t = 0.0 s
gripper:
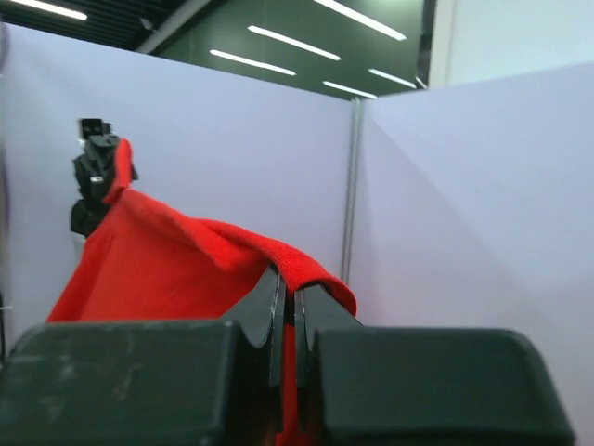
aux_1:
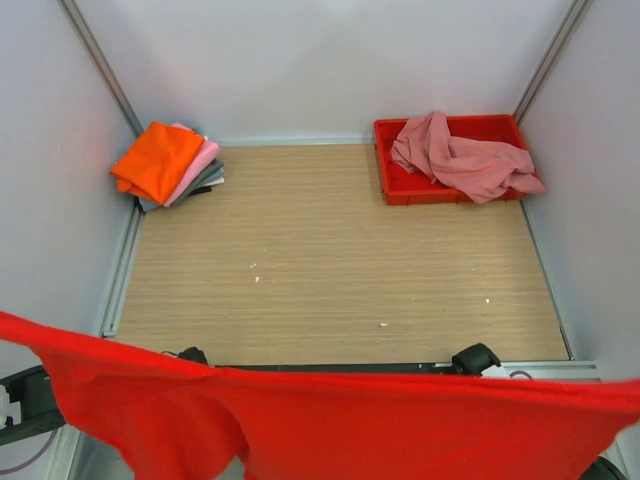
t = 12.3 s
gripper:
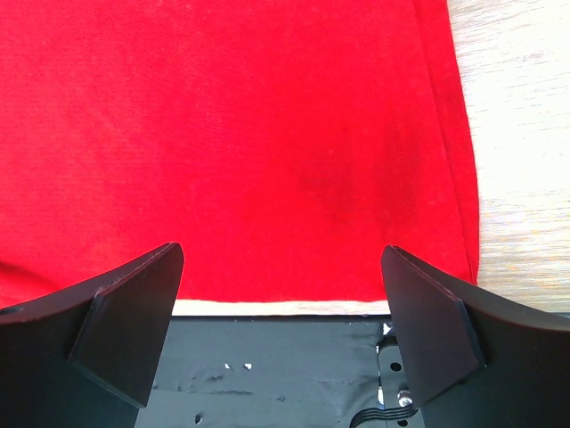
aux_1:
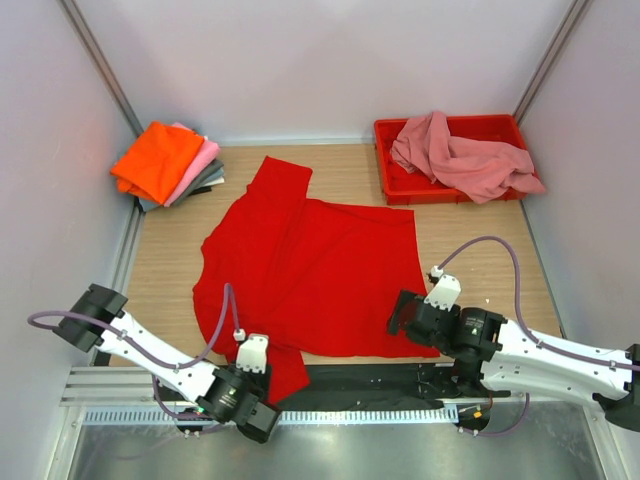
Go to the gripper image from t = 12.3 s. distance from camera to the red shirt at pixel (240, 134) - 8 inches.
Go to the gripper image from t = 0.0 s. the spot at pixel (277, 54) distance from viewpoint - 130 inches.
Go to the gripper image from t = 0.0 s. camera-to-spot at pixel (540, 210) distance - 33 inches.
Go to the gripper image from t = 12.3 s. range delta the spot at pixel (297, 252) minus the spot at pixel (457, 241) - 1 inch.
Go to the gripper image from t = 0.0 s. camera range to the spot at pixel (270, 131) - 43 inches.
